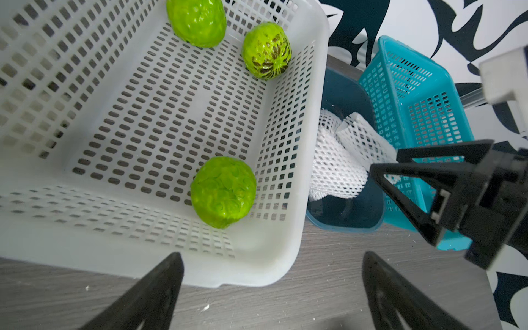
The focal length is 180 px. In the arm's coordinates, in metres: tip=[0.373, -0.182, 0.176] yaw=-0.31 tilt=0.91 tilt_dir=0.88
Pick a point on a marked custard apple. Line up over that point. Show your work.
Marked custard apple: pixel (267, 50)
Going straight down, the gripper lands at: (234, 252)
Gap right in the image ≈ 0.036 m
Gap up in the image ≈ 0.237 m
Image right, in the arm's axes = (cos(yaw), sin(yaw)) = (cos(-0.31), sin(-0.31)) = (0.952, -0.305)
Image up, in the arm's axes = (-sin(yaw), cos(yaw)) = (0.305, 0.952)
Move = gap right × image right + gap up × image up = 0.036 × (0.952, -0.305) + 0.237 × (0.305, 0.952) = (0.107, 0.215) m
New position = tip + move = (0.373, -0.182) + (0.107, 0.215) = (0.480, 0.033) m
Length of the move = √(0.107² + 0.215²) = 0.240 m
Lined up already (within 0.02 m)? 0.240 ≥ 0.02, so no
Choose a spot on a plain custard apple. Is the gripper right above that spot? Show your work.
Plain custard apple: pixel (196, 21)
Going straight down, the gripper lands at: (234, 252)
Gap right in the image ≈ -0.058 m
Gap up in the image ≈ 0.248 m
Image right, in the arm's axes = (cos(yaw), sin(yaw)) = (cos(-0.31), sin(-0.31)) = (0.952, -0.305)
Image up, in the arm's axes = (-sin(yaw), cos(yaw)) = (0.305, 0.952)
Move = gap right × image right + gap up × image up = -0.058 × (0.952, -0.305) + 0.248 × (0.305, 0.952) = (0.020, 0.254) m
New position = tip + move = (0.373, -0.182) + (0.020, 0.254) = (0.393, 0.072) m
Length of the move = √(0.020² + 0.254²) = 0.255 m
Lined up (within 0.02 m)? 0.255 ≥ 0.02, so no
